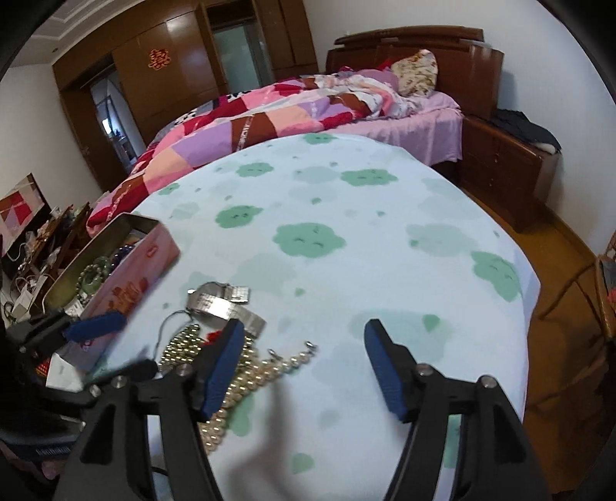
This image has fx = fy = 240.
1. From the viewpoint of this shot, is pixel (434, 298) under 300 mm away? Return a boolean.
true
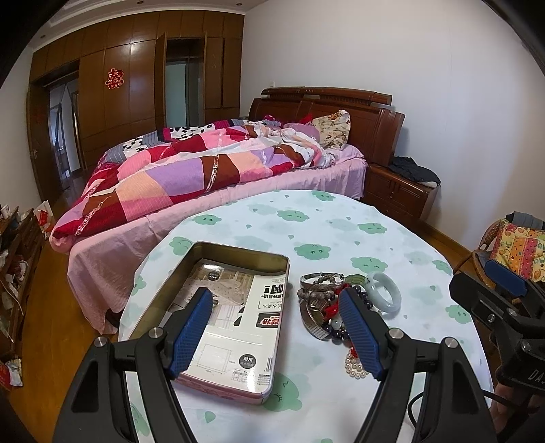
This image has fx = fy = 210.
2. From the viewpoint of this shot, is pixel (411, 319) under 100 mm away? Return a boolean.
false
